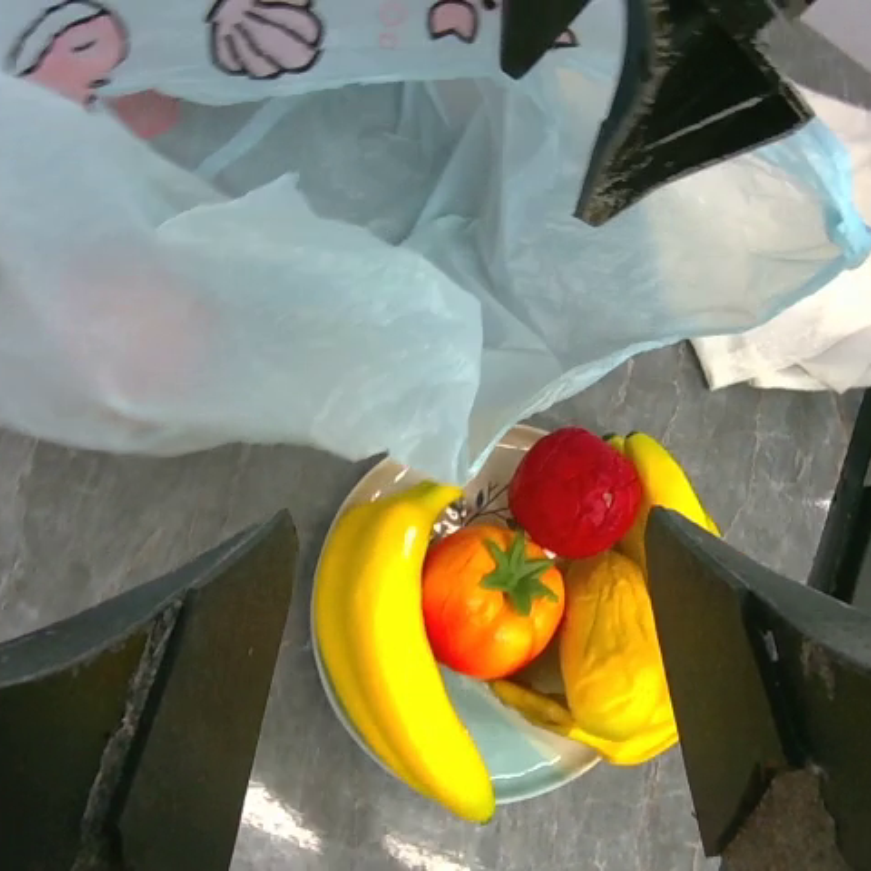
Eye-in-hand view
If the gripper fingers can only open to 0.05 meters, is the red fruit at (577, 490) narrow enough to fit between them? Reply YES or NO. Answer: NO.
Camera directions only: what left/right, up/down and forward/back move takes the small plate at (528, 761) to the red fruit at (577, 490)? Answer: 0.021 meters right; 0.152 meters up; 0.038 meters back.
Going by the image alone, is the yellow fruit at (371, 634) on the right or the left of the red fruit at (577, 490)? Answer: Left.
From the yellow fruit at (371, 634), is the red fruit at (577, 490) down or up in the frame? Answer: Up.
